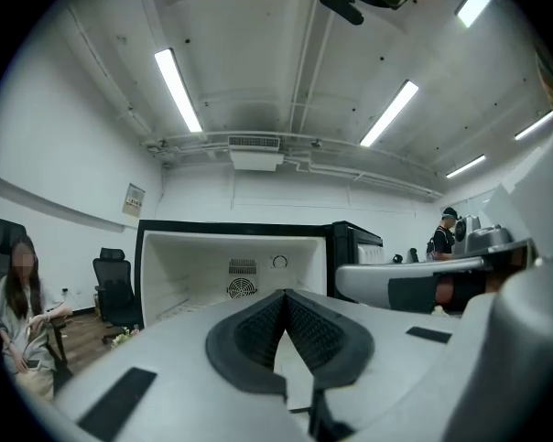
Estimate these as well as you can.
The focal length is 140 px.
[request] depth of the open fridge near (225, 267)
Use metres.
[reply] 0.407 metres or so.
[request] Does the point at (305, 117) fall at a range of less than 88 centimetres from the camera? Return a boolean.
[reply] False
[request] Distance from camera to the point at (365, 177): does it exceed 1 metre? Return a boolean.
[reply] True
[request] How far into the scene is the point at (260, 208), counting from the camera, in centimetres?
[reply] I'd say 262.8 centimetres.
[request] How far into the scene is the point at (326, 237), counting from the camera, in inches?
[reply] Approximately 9.6 inches.
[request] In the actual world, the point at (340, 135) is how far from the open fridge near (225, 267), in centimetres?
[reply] 314.8 centimetres or so.
